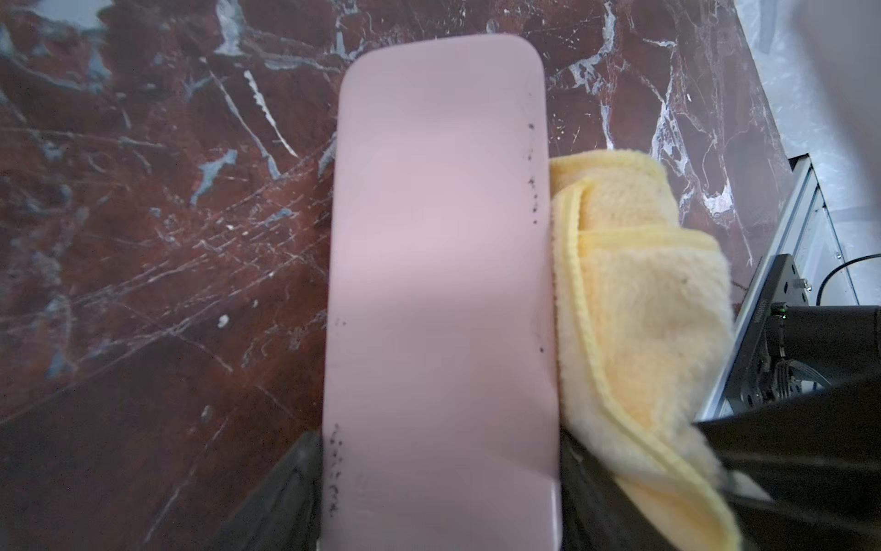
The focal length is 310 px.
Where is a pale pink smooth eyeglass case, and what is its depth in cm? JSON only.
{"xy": [442, 418], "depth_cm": 8.6}
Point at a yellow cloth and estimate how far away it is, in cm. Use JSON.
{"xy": [640, 272], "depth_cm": 7.8}
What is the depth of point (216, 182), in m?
0.105
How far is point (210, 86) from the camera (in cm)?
10.7
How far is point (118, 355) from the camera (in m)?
0.090
